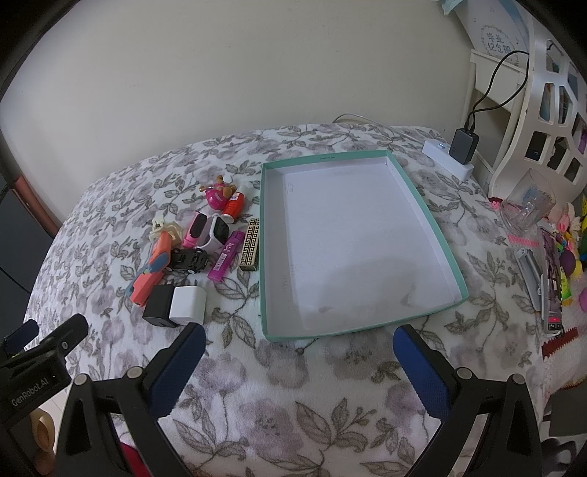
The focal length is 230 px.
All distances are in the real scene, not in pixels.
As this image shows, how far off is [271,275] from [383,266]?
13.8cm

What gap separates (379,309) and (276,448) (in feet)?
0.618

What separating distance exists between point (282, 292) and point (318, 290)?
42 millimetres

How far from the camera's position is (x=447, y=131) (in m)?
0.481

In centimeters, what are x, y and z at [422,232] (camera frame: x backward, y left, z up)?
(-28.4, -17.7, 3.7)

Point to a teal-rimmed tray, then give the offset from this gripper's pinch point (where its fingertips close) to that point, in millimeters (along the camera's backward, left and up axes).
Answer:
(442, 244), offset (-116, -184, 54)

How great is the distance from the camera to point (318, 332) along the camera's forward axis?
0.232 m

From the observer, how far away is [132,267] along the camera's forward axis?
12.51 inches

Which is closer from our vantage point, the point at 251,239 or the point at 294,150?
the point at 251,239

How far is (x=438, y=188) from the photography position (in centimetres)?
33.3

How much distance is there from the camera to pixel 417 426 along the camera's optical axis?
15.7 cm

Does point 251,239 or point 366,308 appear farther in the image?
point 251,239

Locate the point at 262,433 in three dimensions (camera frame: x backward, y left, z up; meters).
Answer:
(-0.176, 0.035, -0.177)

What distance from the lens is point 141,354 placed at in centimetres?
23.2

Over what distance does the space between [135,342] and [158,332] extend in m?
0.047

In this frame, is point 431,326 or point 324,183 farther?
point 324,183

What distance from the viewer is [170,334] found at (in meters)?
0.247

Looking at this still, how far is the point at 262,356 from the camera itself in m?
0.224
